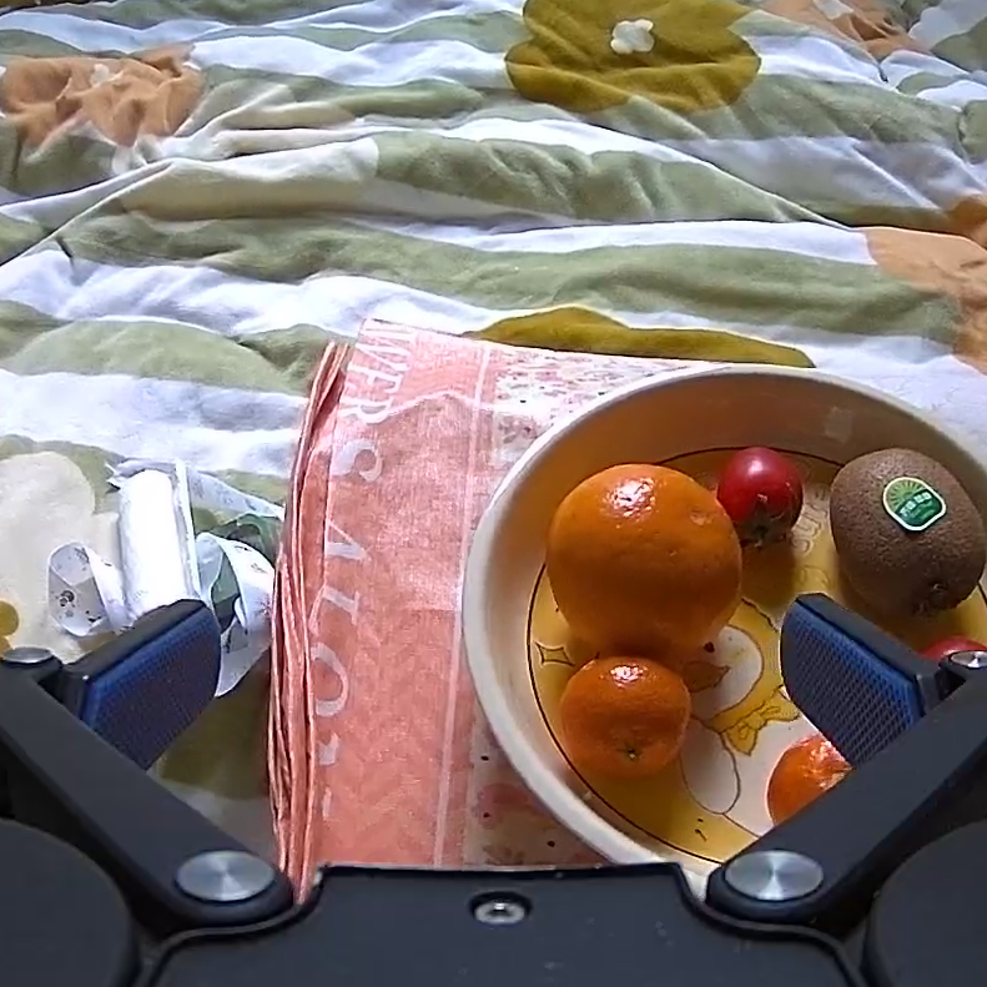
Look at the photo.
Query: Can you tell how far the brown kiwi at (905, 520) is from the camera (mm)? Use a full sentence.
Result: The brown kiwi at (905, 520) sits 277 millimetres from the camera.
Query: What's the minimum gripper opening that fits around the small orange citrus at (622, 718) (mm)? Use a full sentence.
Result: To fit around the small orange citrus at (622, 718), the fingers should spread 36 millimetres.
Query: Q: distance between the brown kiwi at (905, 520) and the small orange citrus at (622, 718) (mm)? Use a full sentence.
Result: The estimated distance from the small orange citrus at (622, 718) to the brown kiwi at (905, 520) is 113 millimetres.
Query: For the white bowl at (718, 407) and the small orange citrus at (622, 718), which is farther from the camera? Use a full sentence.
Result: Of the white bowl at (718, 407) and the small orange citrus at (622, 718), the one farther from the camera is the white bowl.
